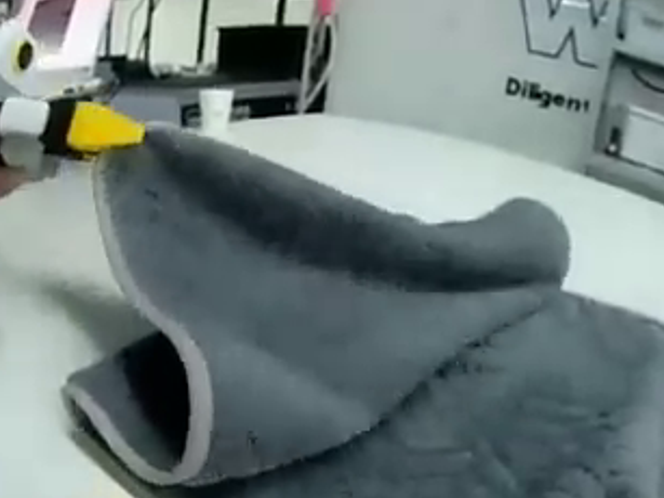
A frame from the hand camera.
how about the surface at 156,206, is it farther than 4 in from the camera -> yes
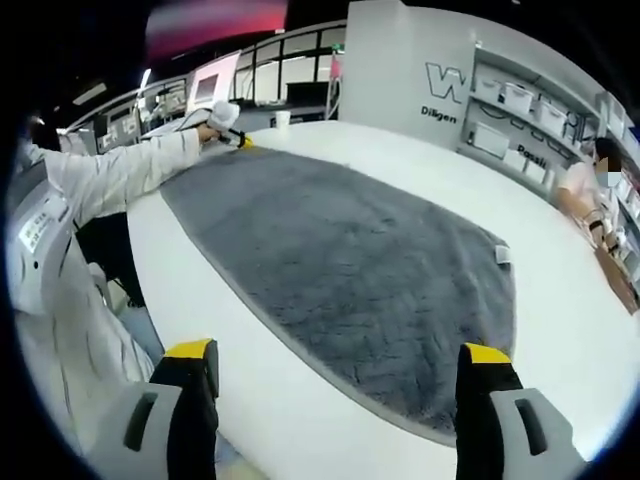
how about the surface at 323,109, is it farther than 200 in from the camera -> no
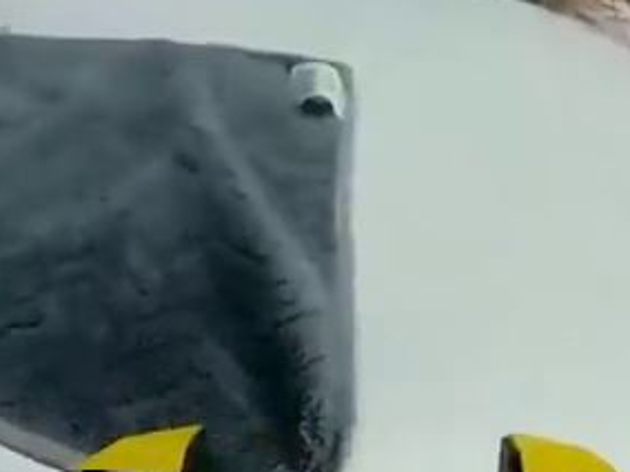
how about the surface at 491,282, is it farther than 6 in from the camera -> yes
